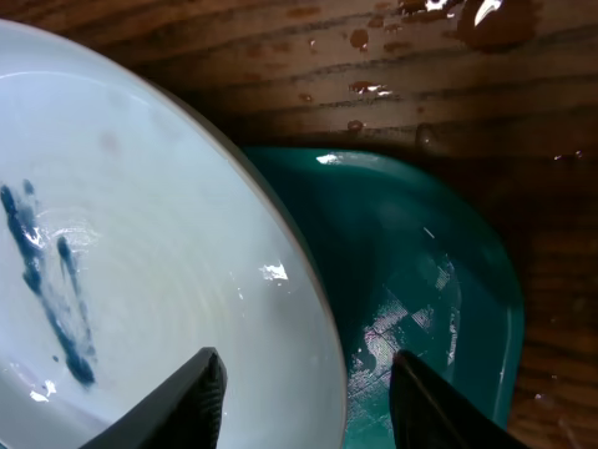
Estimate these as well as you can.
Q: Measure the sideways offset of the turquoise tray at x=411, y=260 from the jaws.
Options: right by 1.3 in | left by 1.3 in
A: right by 1.3 in
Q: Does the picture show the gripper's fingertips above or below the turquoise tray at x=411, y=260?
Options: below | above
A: below
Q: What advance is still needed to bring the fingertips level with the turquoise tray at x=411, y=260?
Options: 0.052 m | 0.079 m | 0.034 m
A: 0.034 m
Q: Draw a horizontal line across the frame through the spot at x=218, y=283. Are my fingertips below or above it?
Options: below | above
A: below
